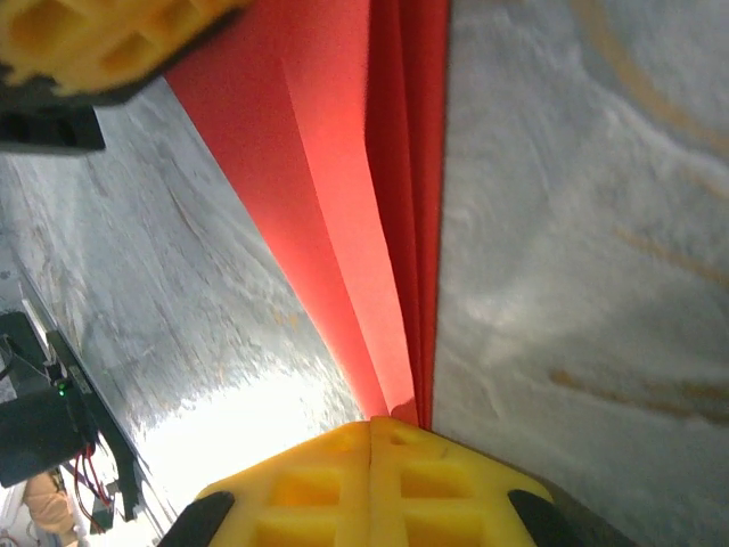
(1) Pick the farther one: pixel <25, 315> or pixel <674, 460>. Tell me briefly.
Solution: Pixel <25, 315> lies farther out.
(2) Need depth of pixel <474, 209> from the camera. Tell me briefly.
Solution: 2.7 in, roughly.
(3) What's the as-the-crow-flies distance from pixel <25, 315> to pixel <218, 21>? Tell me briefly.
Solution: That's roughly 24.2 in.
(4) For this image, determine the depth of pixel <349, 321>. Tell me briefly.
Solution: Its depth is about 3.6 in.
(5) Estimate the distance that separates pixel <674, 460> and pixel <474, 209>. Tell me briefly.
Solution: roughly 1.6 in
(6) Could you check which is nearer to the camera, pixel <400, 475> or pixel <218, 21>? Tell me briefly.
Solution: Pixel <400, 475> is nearer.
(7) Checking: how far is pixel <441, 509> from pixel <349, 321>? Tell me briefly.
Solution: Looks like 1.7 in.
